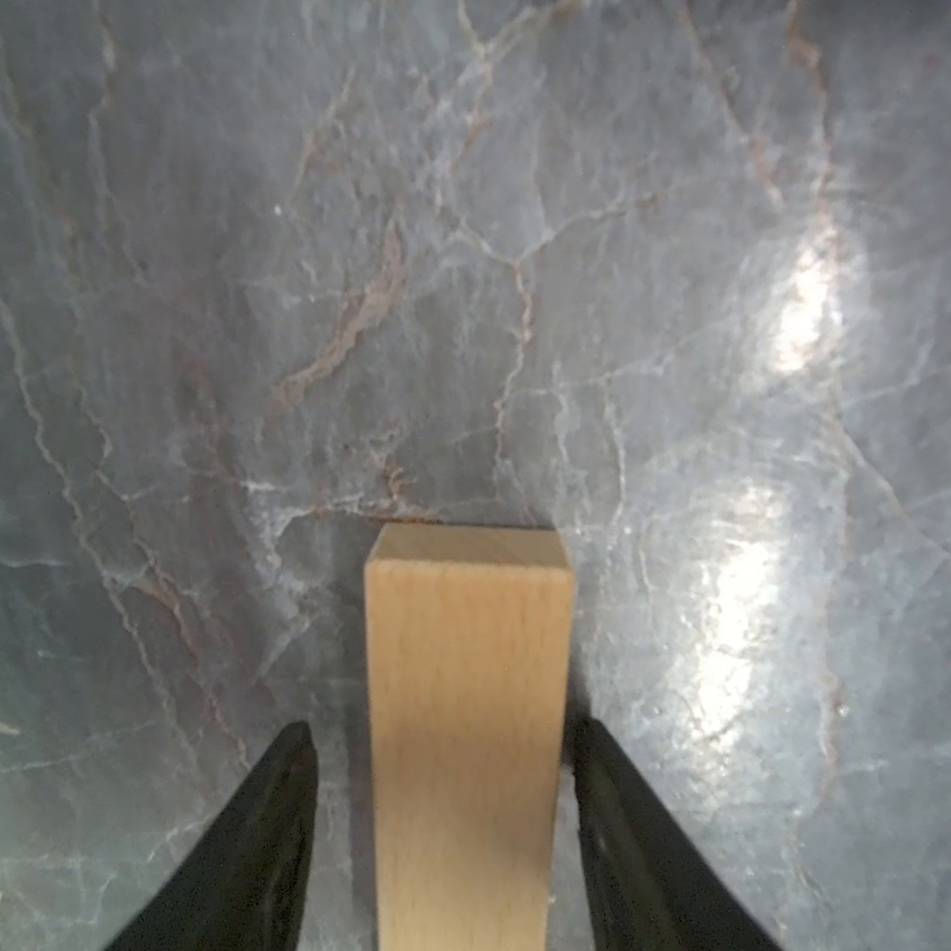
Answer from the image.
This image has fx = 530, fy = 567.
Say the move that gets the fingers lined up with the long tan block at pixel 468,592. (Unit: m) Number only. Positive means right and down.
0.002, -0.039
